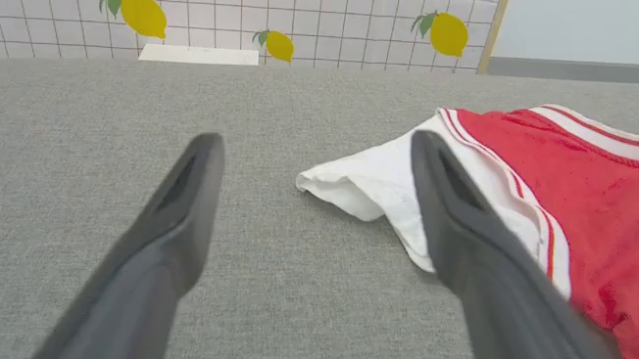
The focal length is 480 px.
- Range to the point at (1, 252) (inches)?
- 8.7 inches
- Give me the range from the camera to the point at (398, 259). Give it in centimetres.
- 24.3 centimetres
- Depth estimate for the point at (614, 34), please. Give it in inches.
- 45.6 inches
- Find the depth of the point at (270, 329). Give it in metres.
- 0.208 metres
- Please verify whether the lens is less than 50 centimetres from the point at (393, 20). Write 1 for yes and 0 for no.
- 0
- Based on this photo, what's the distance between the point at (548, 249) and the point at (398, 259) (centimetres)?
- 7.0 centimetres
